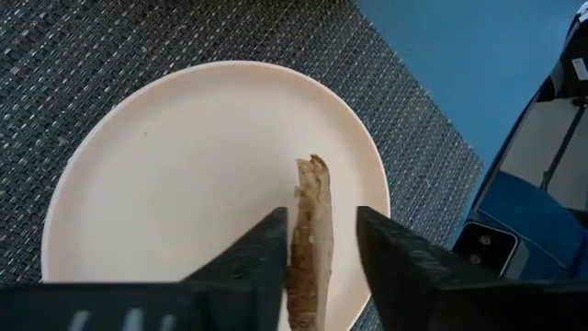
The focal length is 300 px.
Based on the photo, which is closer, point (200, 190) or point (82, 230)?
point (82, 230)

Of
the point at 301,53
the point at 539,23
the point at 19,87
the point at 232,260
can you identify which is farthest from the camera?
the point at 539,23

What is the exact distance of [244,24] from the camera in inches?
6.54

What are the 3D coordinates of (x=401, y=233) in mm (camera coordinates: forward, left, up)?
(82, -29, -18)

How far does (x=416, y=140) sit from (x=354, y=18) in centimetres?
10.2

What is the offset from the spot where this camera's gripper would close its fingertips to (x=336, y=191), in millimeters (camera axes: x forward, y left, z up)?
(85, -16, 4)

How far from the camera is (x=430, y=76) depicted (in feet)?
0.770

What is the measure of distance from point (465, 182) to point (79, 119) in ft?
0.931

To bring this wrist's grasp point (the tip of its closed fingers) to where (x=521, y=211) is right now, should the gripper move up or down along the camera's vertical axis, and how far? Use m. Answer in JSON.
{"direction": "down", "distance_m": 0.046}

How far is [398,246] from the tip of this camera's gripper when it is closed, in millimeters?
39

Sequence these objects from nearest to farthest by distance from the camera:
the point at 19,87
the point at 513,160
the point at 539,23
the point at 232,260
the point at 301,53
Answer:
the point at 232,260 < the point at 19,87 < the point at 301,53 < the point at 539,23 < the point at 513,160

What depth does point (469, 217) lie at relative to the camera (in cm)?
27.0

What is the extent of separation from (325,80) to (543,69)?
10.59 inches

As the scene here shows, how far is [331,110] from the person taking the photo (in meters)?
0.179

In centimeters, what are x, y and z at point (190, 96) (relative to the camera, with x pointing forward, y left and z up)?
(14.6, 5.2, 3.6)

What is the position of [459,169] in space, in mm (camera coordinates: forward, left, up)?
(260, -143, 0)

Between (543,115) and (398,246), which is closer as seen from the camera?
(398,246)

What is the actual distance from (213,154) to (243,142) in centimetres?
1.8

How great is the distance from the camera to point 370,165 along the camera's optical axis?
0.195 m

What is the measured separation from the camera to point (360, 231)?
100 mm

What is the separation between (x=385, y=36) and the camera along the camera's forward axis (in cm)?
21.1

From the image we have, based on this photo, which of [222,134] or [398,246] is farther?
[222,134]

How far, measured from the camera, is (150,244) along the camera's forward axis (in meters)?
0.145

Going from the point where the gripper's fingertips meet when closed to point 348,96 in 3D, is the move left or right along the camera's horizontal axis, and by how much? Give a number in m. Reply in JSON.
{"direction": "right", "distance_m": 0.025}

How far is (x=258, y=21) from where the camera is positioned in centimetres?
17.0

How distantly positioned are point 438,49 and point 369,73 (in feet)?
0.247

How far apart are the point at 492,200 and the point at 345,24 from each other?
0.390 metres
